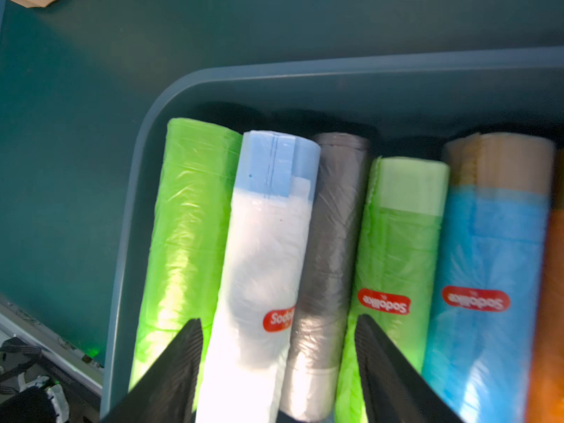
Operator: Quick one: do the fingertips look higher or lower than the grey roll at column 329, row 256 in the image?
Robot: The fingertips are lower in the image.
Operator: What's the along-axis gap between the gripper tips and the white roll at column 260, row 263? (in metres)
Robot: The white roll at column 260, row 263 lies ahead of the gripper tips, along the gripper axis, by 0.027 meters.
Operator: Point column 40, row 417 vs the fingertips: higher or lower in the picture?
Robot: Point column 40, row 417 is lower in the picture.
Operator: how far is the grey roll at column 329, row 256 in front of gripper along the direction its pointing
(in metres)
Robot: To be level with the grey roll at column 329, row 256, the gripper must still advance 0.048 meters.
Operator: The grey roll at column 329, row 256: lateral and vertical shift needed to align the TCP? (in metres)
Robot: Aiming the tool tip at the grey roll at column 329, row 256 without moving forward requires 0.030 meters to the right and 0.001 meters up.
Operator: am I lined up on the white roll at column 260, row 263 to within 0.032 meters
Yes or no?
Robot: yes
